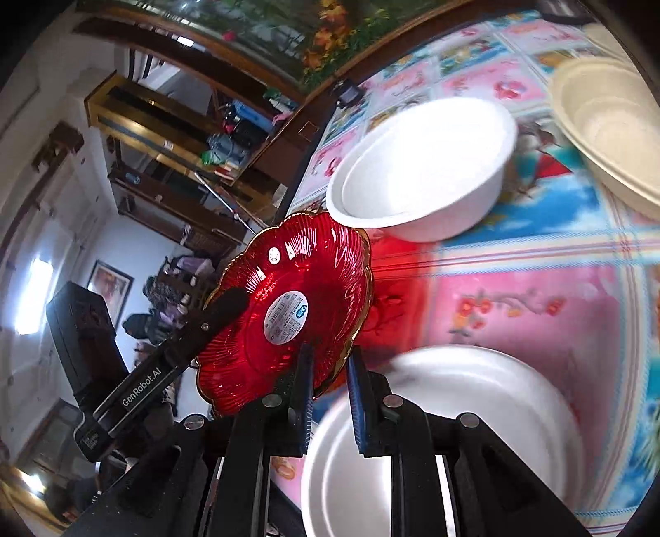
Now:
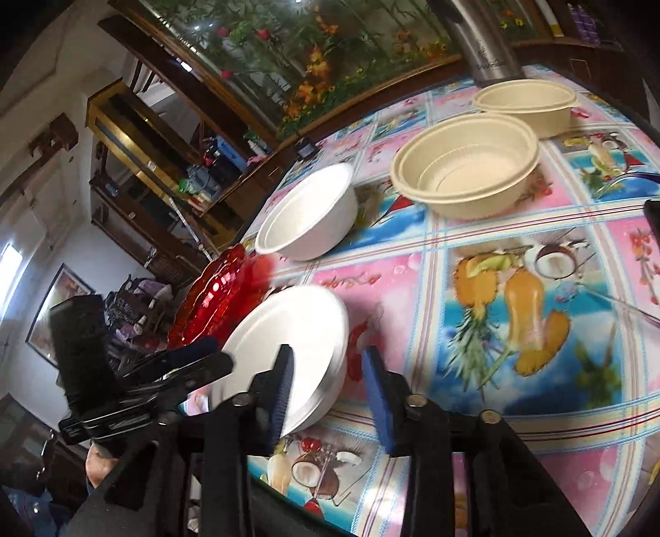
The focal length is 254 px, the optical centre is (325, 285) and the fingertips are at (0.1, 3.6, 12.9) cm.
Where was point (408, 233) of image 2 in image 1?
[584, 224]
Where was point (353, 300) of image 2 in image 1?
[530, 342]
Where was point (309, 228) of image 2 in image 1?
[448, 202]
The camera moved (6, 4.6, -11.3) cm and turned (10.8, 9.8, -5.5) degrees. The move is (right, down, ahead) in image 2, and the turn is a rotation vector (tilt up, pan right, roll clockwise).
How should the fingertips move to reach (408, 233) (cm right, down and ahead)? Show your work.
Same point in image 1: (584, 224)
Lens distortion: too large to triangulate
Depth ≈ 22.5 cm
Right of the camera ≈ 7.8 cm
Down from the camera ≈ -4.9 cm
Offset = (right, down, depth) - fingertips = (7.8, -4.9, 22.5) - (0.1, 3.6, 12.9) = (7.7, -8.5, 9.6) cm
Is that point where the fingertips would close? no
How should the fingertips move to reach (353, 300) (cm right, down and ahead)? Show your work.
Same point in image 1: (530, 342)
Lens distortion: too large to triangulate
Depth ≈ 22.0 cm
Right of the camera = (x - centre x) × depth / focal length = (353 - 325) × 22.0 / 254 = 2.4 cm
Down from the camera = (y - centre y) × depth / focal length = (300 - 285) × 22.0 / 254 = 1.3 cm
Offset = (right, down, depth) - fingertips = (2.4, 1.3, 22.0) - (0.1, 3.6, 12.9) = (2.3, -2.3, 9.1) cm
Is that point where the fingertips would close? no
